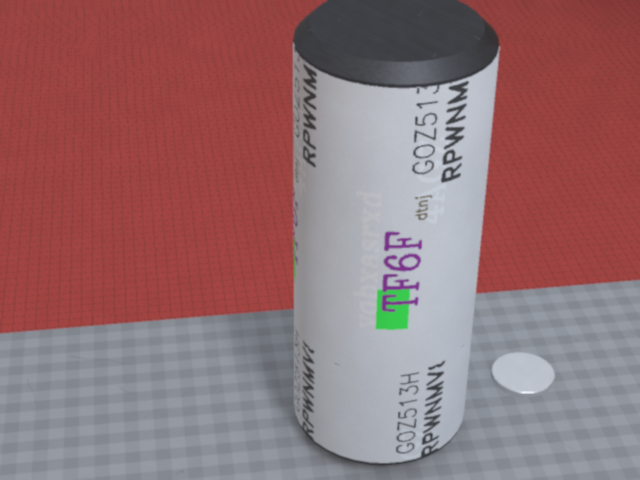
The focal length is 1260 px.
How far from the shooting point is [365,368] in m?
0.355

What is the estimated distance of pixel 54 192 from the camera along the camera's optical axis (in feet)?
5.643

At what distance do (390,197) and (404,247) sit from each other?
0.63 inches

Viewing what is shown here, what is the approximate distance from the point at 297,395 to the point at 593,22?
1.921 meters

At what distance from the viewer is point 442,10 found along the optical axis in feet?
1.084

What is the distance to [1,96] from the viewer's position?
6.393ft

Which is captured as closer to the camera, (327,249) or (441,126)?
(441,126)

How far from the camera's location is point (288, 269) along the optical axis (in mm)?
1576

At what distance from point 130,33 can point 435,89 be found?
1.894 metres

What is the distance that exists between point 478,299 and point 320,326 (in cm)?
11.0

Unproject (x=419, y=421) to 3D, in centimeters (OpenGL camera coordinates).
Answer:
(2.9, -5.3, -36.8)

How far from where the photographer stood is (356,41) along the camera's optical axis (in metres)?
0.314

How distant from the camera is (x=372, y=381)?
0.357 m

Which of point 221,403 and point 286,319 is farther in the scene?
point 286,319

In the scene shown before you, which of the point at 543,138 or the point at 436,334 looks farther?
the point at 543,138

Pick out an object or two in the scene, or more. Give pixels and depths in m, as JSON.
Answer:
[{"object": "can", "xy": [388, 220], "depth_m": 0.326}]

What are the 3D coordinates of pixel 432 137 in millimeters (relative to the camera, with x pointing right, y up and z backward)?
(28, 25, -314)

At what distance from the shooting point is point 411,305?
1.122ft
